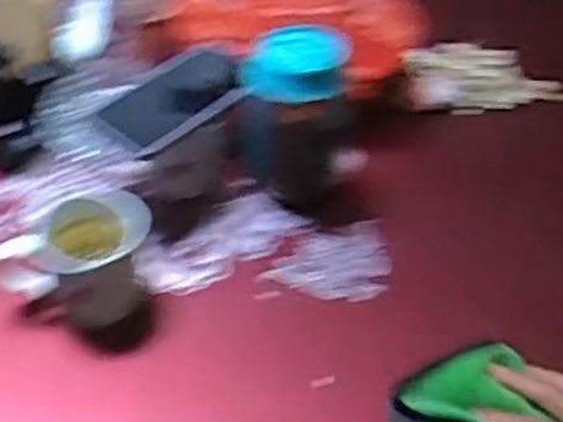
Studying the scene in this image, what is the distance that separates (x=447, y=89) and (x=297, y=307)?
0.318 metres

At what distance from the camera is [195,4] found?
0.818 m

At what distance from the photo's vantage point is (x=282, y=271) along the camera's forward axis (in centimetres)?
70.8

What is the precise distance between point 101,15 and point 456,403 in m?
0.576

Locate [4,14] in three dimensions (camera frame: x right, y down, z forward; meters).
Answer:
(-0.260, -0.185, 0.775)

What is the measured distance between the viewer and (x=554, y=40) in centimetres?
129.9

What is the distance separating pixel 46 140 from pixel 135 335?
236 millimetres

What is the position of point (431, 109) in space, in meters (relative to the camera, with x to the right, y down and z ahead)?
(0.150, -0.102, 0.862)

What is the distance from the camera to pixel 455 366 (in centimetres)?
61.0

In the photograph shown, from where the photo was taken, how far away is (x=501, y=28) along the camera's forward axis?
1.261 meters

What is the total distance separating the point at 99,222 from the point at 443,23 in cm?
75.7

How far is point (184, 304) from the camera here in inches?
26.81

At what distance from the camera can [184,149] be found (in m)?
0.730

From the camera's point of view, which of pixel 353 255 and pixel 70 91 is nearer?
pixel 353 255

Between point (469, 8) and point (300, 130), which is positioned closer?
point (300, 130)

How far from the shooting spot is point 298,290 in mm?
694

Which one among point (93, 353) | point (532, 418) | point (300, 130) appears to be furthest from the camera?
point (300, 130)

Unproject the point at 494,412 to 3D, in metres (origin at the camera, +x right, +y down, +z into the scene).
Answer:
(0.144, 0.137, 0.581)

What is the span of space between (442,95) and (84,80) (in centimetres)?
36.5

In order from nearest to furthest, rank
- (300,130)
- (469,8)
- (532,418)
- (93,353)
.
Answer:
1. (532,418)
2. (93,353)
3. (300,130)
4. (469,8)

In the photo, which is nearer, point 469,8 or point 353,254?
point 353,254

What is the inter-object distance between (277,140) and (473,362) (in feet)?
0.870

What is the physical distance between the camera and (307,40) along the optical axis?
708mm
